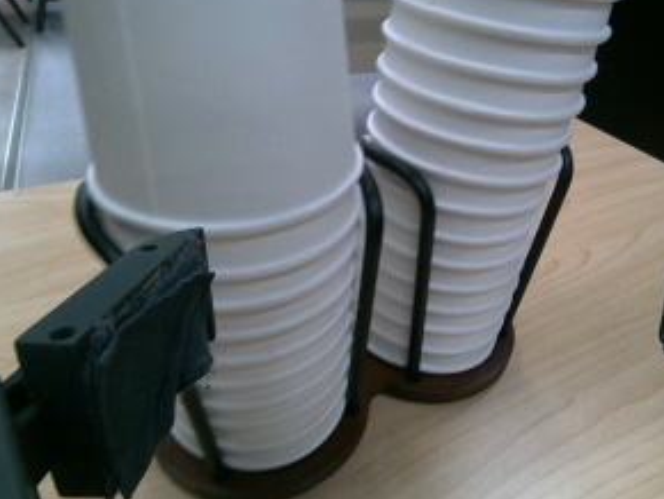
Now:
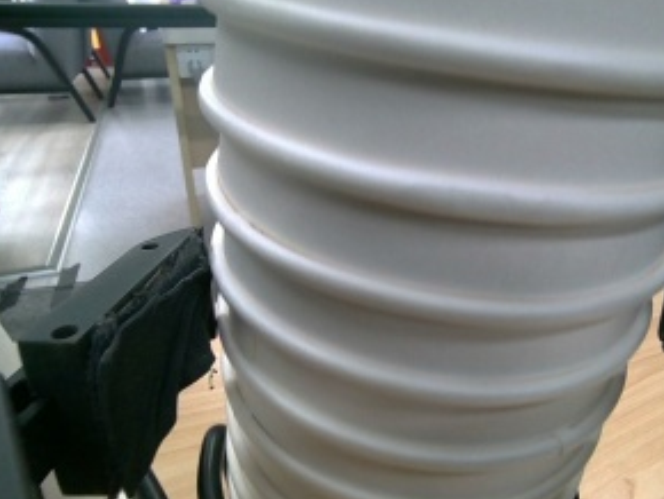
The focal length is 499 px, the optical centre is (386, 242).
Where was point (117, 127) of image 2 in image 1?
[50, 52]
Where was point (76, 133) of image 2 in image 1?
[5, 59]
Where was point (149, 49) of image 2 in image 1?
out of view
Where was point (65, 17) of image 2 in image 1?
out of view
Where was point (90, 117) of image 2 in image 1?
[18, 42]
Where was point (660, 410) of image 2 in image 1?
[607, 215]
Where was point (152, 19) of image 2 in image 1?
out of view
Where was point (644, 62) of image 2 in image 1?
out of view
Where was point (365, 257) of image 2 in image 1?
out of view
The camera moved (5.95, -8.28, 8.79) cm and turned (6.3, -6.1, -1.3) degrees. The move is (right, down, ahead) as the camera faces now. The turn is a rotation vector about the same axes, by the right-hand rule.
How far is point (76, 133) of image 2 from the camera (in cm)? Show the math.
Same point in image 1: (5, 59)
Lens distortion: small
Without the rotation = (5, 59) rotated by (-6.3, 6.1, 1.3) degrees = (97, 122)
Shift in x = 97 - 76 = 21 px
Pixels from centre = 97 - 386 = -289 px
Depth = (focal length * move right - pixels from centre * move ahead) / shift = (499 * 5.95 - (-289) * 8.79) / 21 = (2969.05 - (-2540.31)) / 21 = 5509.36 / 21 = 262.4 cm
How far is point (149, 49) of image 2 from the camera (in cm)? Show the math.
Same point in image 1: out of view, so can't triangulate
Depth by eye ≈ 302.7 cm
